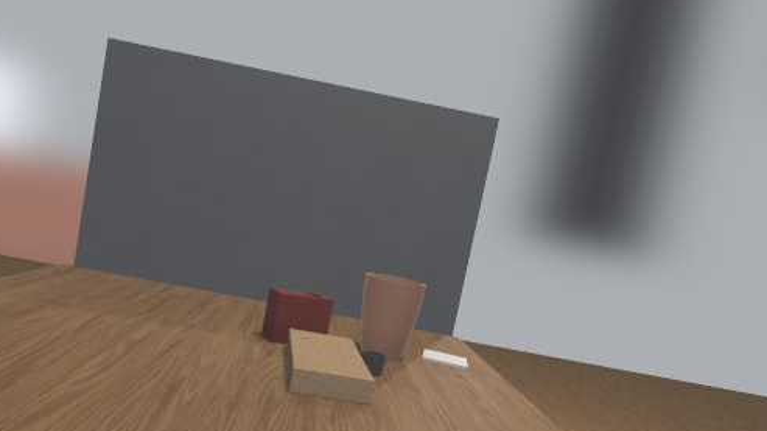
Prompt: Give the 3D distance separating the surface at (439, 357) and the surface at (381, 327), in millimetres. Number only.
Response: 136

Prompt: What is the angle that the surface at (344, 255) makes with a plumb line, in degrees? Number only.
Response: 0

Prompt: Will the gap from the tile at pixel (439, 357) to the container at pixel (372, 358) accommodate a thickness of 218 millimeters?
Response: no

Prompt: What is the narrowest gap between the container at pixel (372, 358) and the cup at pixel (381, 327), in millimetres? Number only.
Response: 76

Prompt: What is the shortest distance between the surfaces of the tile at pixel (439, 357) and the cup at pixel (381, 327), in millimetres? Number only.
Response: 35

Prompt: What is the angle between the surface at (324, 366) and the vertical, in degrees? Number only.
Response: 88

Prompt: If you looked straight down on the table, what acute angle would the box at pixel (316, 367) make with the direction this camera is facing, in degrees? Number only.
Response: 10

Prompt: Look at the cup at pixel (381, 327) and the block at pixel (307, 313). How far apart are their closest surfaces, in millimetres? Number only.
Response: 45

